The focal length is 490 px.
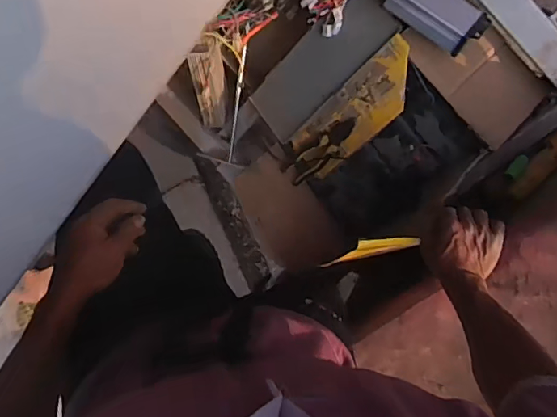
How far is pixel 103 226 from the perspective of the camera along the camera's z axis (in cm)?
56.6

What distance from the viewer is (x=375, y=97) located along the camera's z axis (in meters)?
0.888

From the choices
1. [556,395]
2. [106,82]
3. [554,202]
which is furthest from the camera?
[554,202]

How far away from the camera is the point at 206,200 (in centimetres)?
157.0

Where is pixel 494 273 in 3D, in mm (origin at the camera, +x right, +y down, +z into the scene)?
(331, 100, 745)

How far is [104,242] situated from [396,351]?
1.797 feet

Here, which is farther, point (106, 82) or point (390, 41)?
point (390, 41)

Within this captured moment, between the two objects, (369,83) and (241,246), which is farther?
(241,246)

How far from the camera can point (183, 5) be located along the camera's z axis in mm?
149

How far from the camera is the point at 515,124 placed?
0.827 meters

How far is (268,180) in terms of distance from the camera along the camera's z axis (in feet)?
3.411

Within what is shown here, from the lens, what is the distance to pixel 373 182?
99.6 centimetres

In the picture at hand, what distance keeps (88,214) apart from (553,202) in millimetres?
614

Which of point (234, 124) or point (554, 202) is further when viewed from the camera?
point (234, 124)

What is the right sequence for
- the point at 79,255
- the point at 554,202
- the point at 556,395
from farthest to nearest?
1. the point at 554,202
2. the point at 79,255
3. the point at 556,395

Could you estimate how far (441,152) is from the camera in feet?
3.017

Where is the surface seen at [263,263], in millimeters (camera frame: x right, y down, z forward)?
(-47, 177, 1553)

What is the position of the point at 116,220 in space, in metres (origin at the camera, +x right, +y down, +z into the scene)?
(-0.194, 0.014, 0.580)

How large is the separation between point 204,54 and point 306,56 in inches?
7.65

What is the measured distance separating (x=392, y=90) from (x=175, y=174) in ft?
2.422

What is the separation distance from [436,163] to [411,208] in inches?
4.09

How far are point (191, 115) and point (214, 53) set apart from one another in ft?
0.612

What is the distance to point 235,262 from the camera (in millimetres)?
1565
